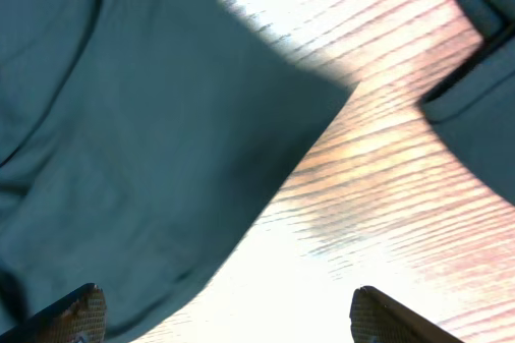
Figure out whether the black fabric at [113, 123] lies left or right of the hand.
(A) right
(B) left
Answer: B
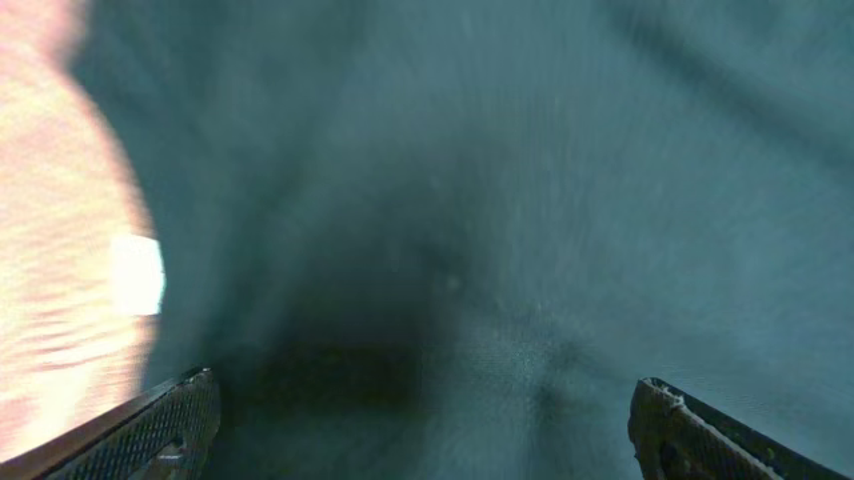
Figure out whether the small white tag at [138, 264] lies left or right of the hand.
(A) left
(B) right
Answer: A
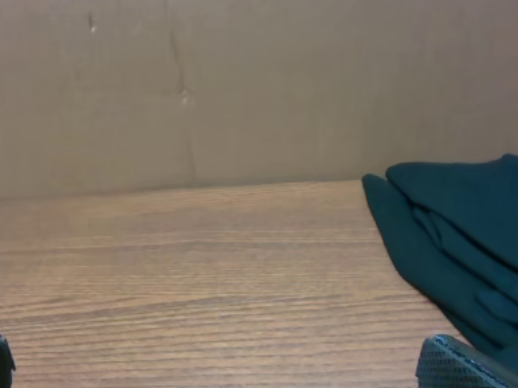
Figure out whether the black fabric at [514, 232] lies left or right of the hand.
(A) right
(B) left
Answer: A
